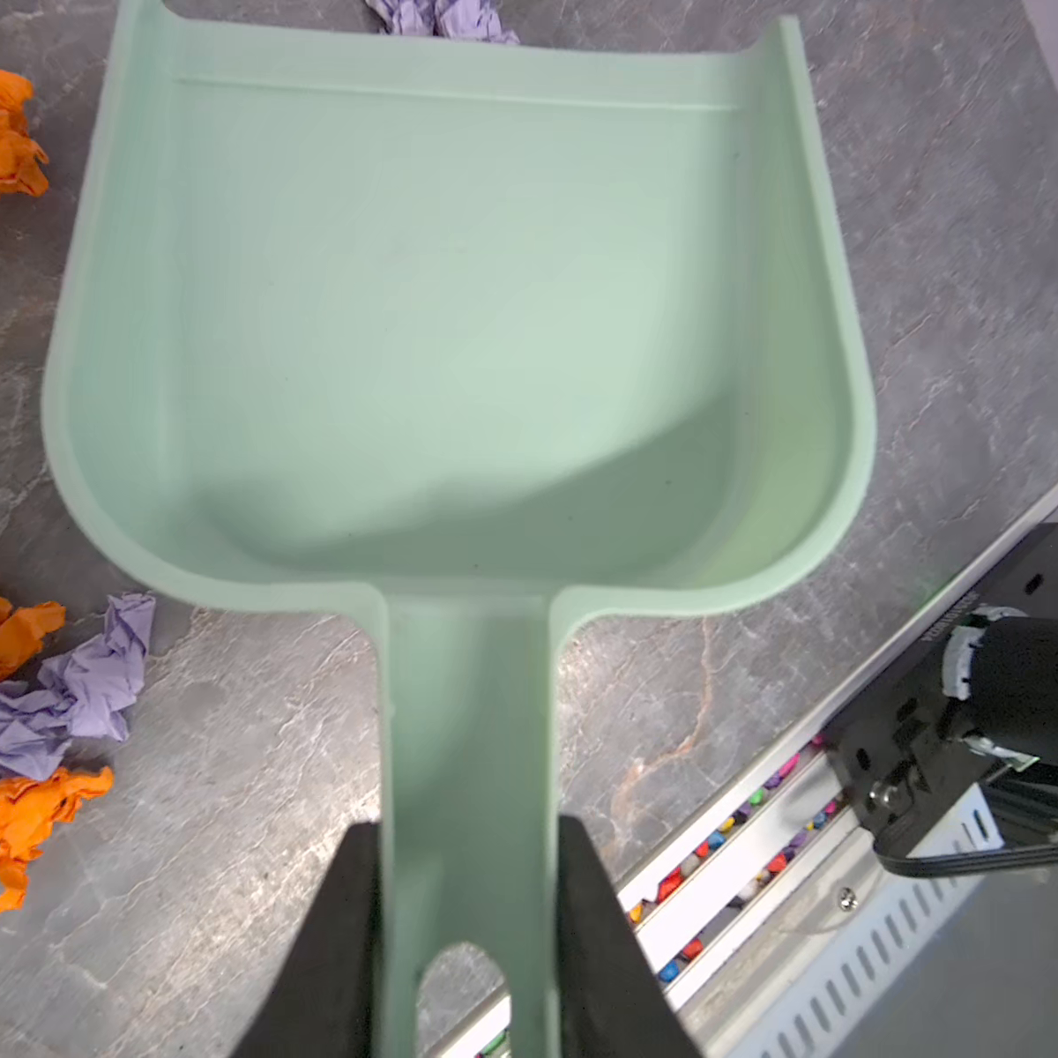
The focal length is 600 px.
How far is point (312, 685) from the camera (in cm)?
22.3
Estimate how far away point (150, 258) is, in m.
0.117
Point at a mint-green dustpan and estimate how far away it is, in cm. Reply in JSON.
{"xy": [460, 372], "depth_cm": 12.3}
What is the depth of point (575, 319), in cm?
12.6
